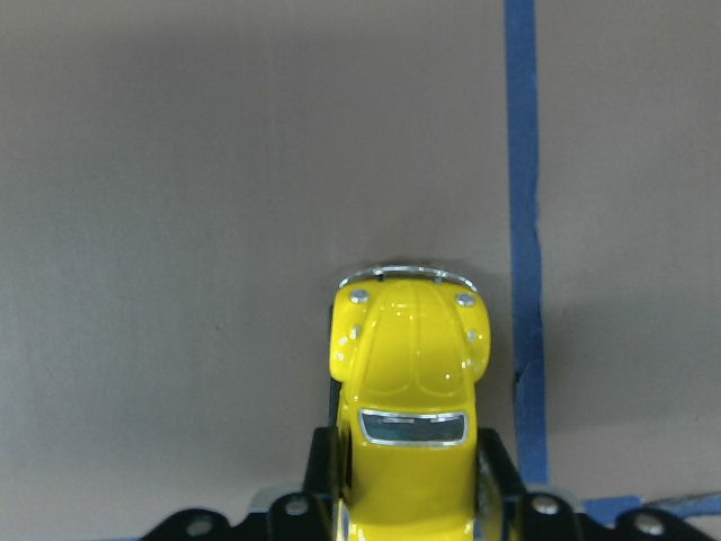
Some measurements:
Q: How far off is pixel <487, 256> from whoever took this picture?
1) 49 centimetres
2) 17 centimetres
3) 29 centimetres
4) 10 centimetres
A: 2
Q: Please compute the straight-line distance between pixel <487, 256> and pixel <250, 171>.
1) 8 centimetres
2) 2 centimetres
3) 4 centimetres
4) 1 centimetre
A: 1
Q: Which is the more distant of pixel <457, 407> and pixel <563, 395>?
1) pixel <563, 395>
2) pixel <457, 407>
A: 1
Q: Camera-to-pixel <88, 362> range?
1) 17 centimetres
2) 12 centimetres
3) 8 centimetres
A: 1
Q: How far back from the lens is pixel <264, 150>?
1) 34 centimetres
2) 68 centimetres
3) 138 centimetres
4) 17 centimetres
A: 4
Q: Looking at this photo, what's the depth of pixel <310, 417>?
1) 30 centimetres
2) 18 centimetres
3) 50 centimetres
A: 2
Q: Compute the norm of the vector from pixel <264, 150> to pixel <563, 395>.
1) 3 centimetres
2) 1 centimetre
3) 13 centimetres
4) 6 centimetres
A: 3
